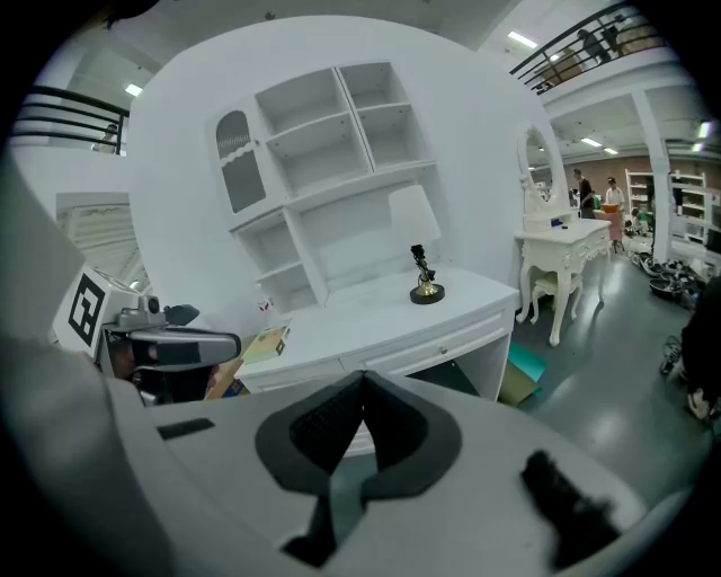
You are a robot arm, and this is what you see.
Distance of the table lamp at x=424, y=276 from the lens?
roughly 23.3 inches

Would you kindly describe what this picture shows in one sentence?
A fisheye view past a dark gripper shows a white desk with shelves and a lamp, an ornate white vanity table to its right, and people in a large indoor space behind.

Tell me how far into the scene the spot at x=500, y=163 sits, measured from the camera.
roughly 33.3 inches

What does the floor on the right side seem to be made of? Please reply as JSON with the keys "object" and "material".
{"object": "floor", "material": "smooth, shiny grey coating, possibly painted concrete"}

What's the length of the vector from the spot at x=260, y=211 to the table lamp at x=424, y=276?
roughly 28.9 inches

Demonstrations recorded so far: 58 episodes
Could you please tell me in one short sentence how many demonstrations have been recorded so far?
So far, 58 episodes have been recorded.

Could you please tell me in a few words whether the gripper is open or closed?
Closed, or nearly so

